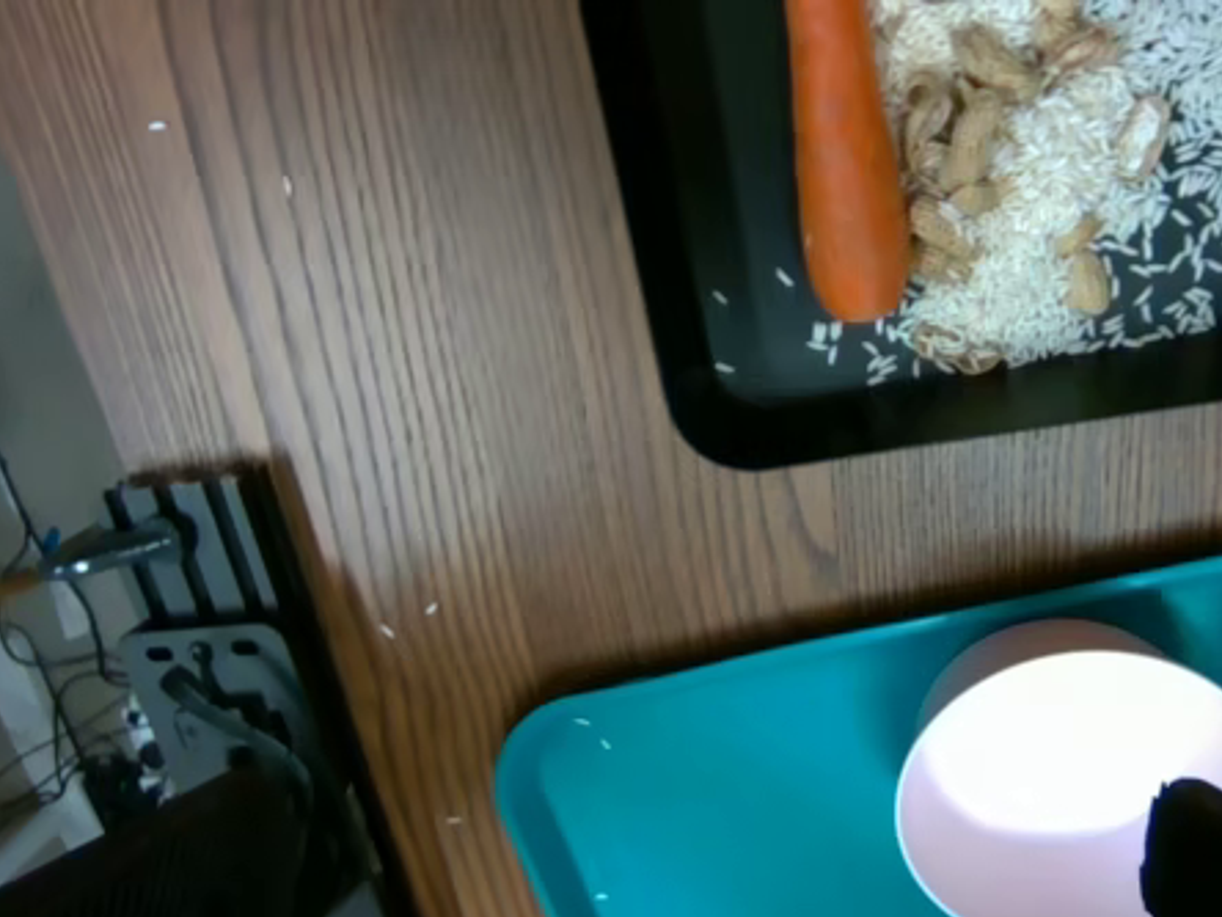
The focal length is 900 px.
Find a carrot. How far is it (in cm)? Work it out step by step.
Pixel: (846, 161)
Endpoints: (798, 163), (896, 152)
Size in pixels = sqrt((896 - 798)^2 + (163 - 152)^2) = 99 px
Actual size ≈ 2.7 cm
Depth = focal length * actual size / size in pixels = 900 * 2.7 / 99 = 24.5 cm
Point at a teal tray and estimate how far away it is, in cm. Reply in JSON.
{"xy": [694, 786], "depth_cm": 35.6}
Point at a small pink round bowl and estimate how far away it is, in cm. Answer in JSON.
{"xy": [1072, 720], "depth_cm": 32.6}
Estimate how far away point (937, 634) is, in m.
0.32
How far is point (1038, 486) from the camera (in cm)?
30.2
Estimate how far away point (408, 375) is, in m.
0.31
